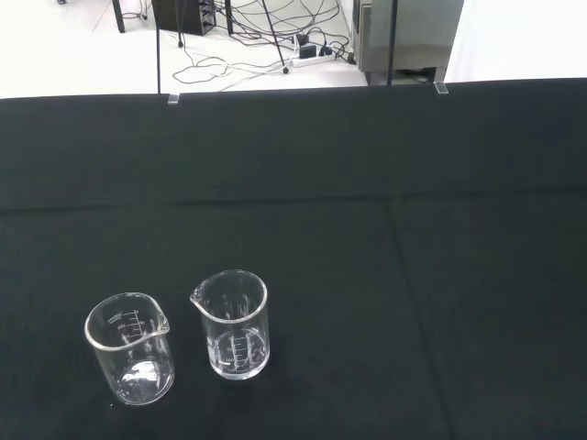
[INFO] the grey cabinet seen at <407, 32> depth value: 81.6 in
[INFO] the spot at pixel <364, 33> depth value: 82.4 in
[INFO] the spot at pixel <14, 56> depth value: 101.8 in
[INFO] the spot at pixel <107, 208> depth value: 31.0 in
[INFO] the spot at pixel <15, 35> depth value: 108.9 in
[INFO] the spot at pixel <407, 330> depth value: 24.4 in
